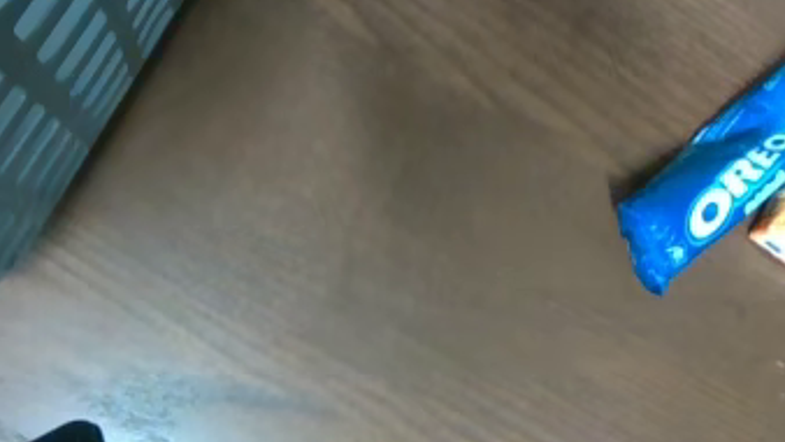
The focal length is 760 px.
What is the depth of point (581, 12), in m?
0.44
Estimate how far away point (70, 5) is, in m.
0.22
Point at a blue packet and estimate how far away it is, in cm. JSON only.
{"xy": [751, 147], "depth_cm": 41.4}
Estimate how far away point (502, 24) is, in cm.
42.6
